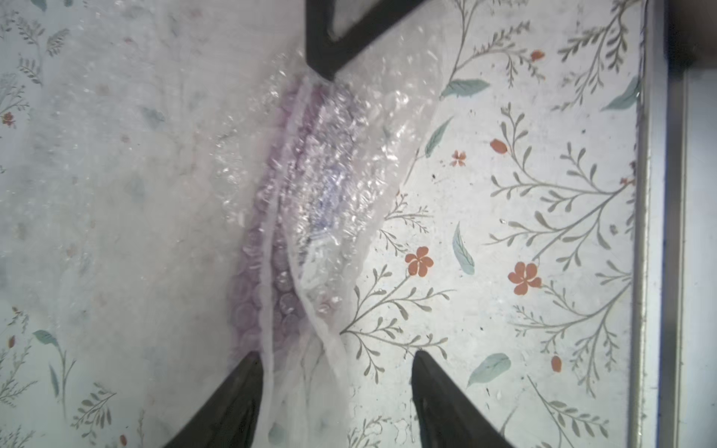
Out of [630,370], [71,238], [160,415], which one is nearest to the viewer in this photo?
[630,370]

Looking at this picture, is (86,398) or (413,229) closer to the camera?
(413,229)

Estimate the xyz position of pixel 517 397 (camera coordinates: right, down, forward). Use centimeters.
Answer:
(10.4, 9.7, 14.8)

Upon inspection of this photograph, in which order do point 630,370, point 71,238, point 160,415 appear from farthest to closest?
point 71,238, point 160,415, point 630,370

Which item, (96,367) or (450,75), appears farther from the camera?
(96,367)

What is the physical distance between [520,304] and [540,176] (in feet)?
0.24

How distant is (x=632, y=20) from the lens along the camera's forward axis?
151 mm

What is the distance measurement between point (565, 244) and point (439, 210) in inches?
2.92

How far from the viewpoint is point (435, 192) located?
16.5 cm

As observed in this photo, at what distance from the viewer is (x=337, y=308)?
6.71 inches

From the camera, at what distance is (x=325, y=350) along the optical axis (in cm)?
16.9

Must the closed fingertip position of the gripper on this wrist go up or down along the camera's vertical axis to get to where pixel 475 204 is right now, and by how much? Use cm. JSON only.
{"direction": "up", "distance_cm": 6.1}

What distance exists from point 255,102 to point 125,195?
0.13m

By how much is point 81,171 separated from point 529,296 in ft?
1.16

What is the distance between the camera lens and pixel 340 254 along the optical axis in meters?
0.17

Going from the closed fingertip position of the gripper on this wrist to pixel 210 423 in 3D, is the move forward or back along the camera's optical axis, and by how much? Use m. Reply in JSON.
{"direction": "back", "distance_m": 0.033}

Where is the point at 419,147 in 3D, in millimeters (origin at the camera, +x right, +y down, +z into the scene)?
(53, -47, 168)

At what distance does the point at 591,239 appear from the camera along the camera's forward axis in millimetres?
147

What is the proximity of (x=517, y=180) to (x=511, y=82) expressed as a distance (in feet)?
0.20

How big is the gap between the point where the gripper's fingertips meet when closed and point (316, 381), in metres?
0.09

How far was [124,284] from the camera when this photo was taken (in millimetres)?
200

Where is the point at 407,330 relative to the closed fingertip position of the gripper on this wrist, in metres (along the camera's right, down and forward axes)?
(0.042, 0.015, 0.067)

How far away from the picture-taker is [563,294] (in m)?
0.15

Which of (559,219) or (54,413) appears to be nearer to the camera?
(559,219)

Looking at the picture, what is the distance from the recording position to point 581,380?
14.3cm

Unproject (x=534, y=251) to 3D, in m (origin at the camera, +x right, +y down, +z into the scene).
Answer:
(0.118, 0.017, 0.152)

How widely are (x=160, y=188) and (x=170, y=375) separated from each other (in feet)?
0.44
